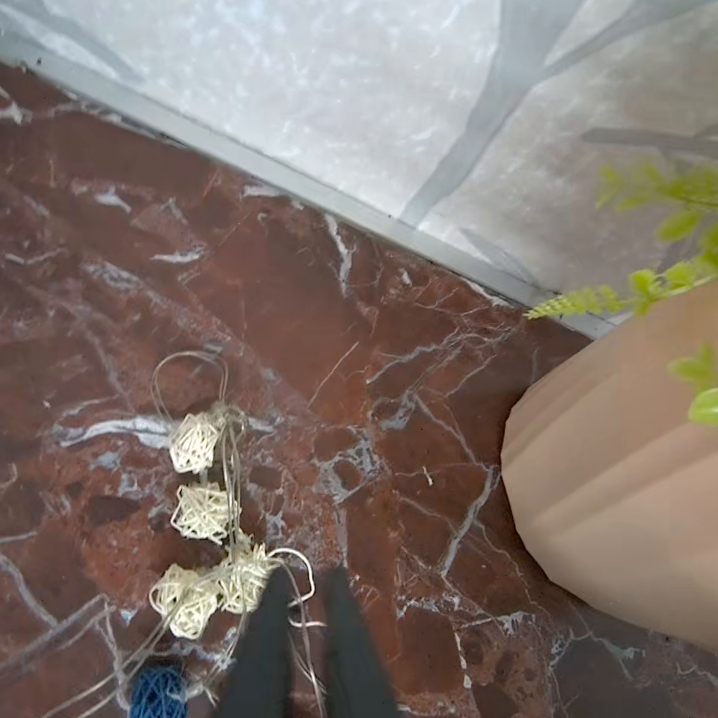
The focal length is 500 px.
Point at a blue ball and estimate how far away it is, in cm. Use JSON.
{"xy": [158, 697], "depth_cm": 24.3}
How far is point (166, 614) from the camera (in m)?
0.255
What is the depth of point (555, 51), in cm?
29.6
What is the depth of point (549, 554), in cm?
31.8
